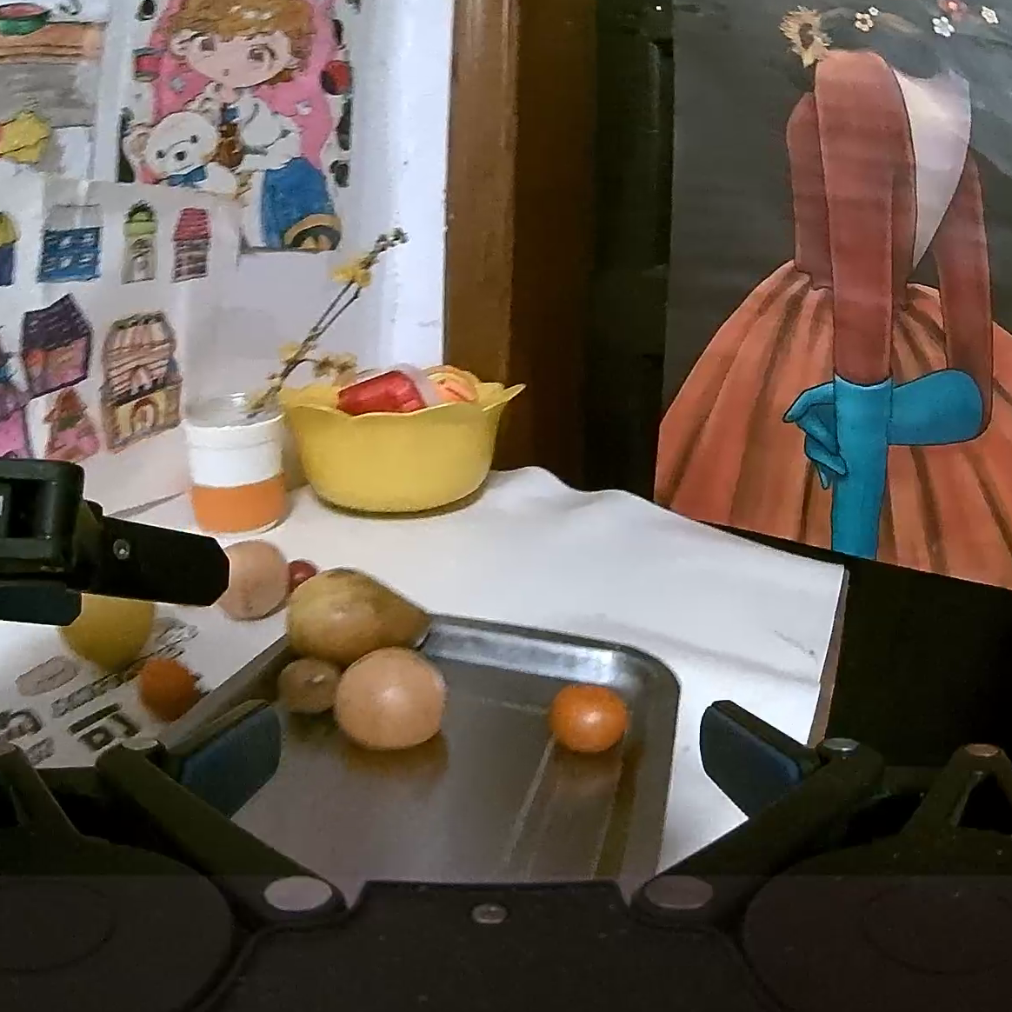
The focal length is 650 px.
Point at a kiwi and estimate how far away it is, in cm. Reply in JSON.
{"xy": [308, 686], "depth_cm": 28.7}
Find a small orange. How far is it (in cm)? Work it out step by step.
Location: (588, 716)
Opposite edges: (549, 717), (629, 724)
Apparent span = √((629 − 549)² + (724 − 717)²) = 80 px
Real span ≈ 3.5 cm
Depth = focal length × real span ÷ apparent span = 650 × 3.5 ÷ 80 = 28.4 cm
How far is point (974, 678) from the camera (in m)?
0.681
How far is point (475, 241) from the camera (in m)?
0.611
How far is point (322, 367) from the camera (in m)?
0.512
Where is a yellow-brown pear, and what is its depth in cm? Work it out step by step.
Location: (353, 615)
Opposite edges: (288, 602), (423, 637)
Apparent span = √((423 − 288)² + (637 − 602)²) = 139 px
Real span ≈ 7.2 cm
Depth = focal length × real span ÷ apparent span = 650 × 7.2 ÷ 139 = 33.7 cm
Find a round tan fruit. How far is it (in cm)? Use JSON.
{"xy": [388, 697], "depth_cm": 26.4}
